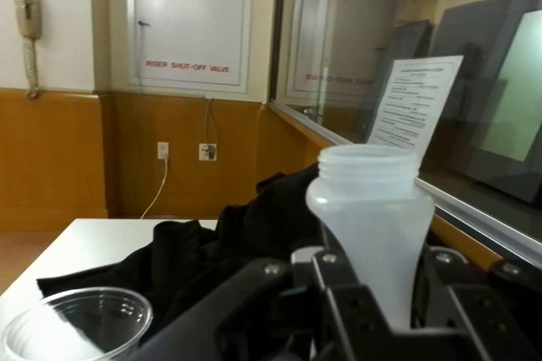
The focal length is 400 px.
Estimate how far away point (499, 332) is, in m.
0.09
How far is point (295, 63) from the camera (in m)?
2.99
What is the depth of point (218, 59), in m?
2.88
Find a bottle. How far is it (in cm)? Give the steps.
Location: (379, 233)
Endpoints: (321, 222), (423, 243)
Size in the image = √((423 − 321)² + (243 − 222)²) = 104 px
Actual size ≈ 4.0 cm
Depth = focal length × actual size / size in the image = 400 × 4.0 / 104 = 15.4 cm
